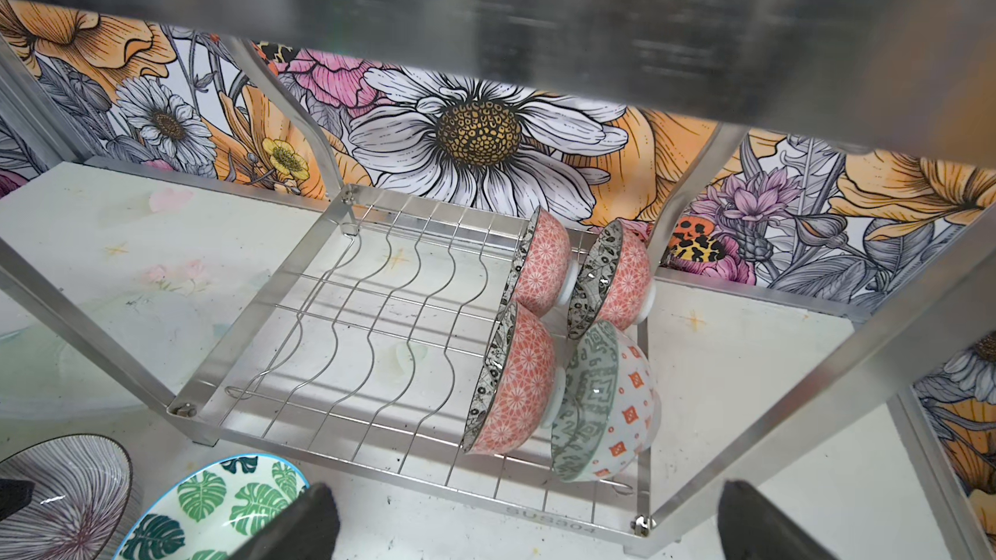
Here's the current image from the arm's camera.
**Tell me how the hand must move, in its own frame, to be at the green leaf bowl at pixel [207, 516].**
Move the gripper 23.4 cm to the left, 18.6 cm down and 12.5 cm forward.

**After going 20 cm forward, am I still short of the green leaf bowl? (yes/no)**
no

